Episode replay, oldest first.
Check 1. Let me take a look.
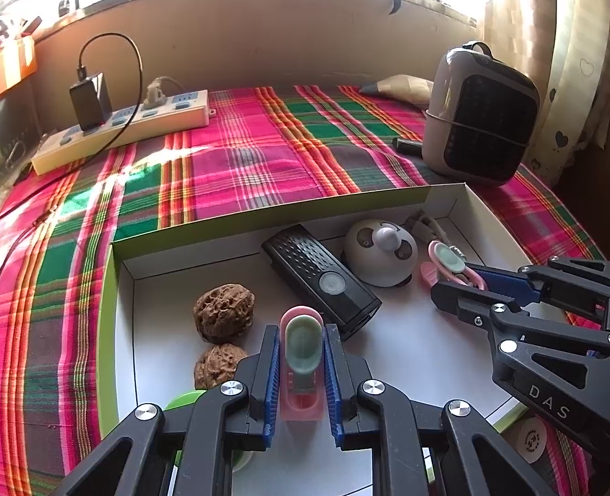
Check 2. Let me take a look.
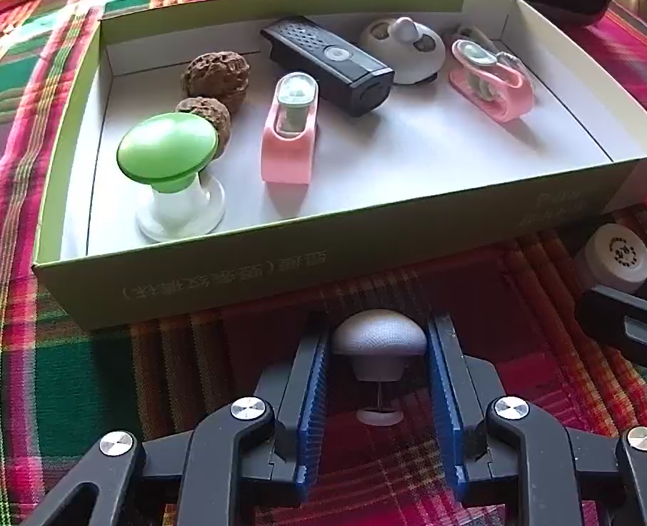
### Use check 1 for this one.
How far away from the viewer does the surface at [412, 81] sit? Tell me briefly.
Somewhere near 377 mm.

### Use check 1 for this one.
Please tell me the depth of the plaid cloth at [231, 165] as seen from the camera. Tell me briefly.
236 mm from the camera.

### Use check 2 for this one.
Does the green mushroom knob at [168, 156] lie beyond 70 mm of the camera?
yes

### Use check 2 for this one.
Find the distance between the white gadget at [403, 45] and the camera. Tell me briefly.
194 mm from the camera.

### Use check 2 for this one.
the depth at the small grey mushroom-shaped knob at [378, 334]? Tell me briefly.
Around 109 mm.

